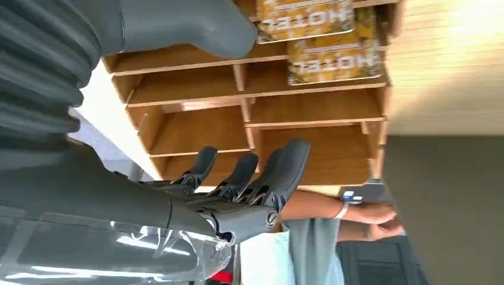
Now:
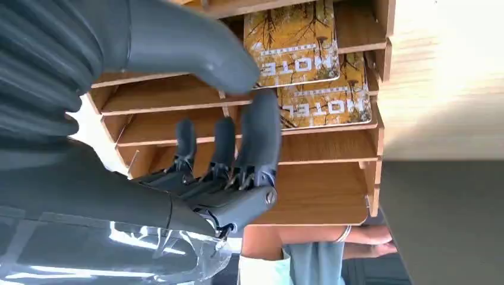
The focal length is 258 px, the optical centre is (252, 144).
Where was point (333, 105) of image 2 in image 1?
[343, 61]
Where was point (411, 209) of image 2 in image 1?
[410, 178]
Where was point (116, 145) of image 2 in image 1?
[126, 105]
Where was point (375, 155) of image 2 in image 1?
[381, 115]
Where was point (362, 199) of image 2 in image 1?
[365, 162]
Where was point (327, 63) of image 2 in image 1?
[341, 16]
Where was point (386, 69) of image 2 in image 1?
[398, 24]
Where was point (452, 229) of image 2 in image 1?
[448, 195]
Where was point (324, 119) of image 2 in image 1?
[334, 75]
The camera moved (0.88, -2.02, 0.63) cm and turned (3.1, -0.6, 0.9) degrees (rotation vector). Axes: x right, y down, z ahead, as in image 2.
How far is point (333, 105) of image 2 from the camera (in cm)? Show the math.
Match in image 1: (343, 61)
Lens distortion: small
Corrected for the turn = (343, 61) rotated by (-3.1, 0.6, -0.9) degrees = (343, 74)
Parallax in y = 74 - 105 = -31 px
Pixels from centre = 74 - 144 = -70 px
Depth = (focal length × move down - pixels from centre × move ahead) / parallax = (258 × (-2.02) - (-70) × 0.63) / (-31) = (-521.16 - (-44.1)) / (-31) = -477.06 / (-31) = 15.4 cm
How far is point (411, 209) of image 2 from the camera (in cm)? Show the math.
Match in image 1: (410, 178)
Lens distortion: small
Corrected for the turn = (410, 178) rotated by (-3.1, 0.6, -0.9) degrees = (416, 190)
Parallax in y = 190 - 209 = -19 px
Pixels from centre = 190 - 144 = 46 px
Depth = (focal length × move down - pixels from centre × move ahead) / parallax = (258 × (-2.02) - 46 × 0.63) / (-19) = (-521.16 - 28.98) / (-19) = -550.14 / (-19) = 29.0 cm
